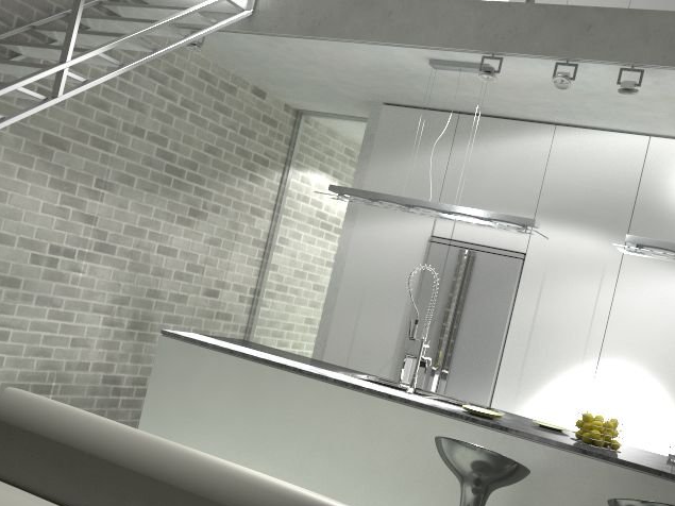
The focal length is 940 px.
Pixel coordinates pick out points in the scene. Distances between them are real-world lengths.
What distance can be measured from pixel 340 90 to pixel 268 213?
1551 mm

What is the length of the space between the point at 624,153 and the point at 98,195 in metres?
3.68

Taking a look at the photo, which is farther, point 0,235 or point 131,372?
point 131,372

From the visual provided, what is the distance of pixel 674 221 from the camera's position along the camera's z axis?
6.29 meters

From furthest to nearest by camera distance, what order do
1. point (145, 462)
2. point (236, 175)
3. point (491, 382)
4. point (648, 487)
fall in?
point (236, 175) → point (491, 382) → point (648, 487) → point (145, 462)

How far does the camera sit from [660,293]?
626cm

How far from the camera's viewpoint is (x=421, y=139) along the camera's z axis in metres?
7.28

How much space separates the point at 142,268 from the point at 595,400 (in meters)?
3.47

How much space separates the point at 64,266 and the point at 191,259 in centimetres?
137

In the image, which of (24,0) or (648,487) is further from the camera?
(24,0)

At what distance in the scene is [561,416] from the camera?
6.44 metres

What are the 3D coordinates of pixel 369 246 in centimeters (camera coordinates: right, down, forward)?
(25, -5, 735)

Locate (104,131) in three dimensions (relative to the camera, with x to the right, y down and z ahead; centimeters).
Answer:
(-162, -84, 663)

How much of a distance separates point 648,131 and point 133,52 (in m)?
3.62

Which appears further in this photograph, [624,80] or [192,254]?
[192,254]

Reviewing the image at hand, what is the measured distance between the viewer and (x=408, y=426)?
4929mm

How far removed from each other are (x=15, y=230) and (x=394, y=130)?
2.95 meters

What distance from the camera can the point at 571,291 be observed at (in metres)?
6.55

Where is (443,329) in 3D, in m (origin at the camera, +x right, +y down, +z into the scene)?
(0.78, 0.56, 6.89)

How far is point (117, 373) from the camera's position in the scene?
23.5 feet

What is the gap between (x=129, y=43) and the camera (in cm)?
561

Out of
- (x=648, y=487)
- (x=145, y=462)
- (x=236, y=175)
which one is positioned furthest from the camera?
(x=236, y=175)

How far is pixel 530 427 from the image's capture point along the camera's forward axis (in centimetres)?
493
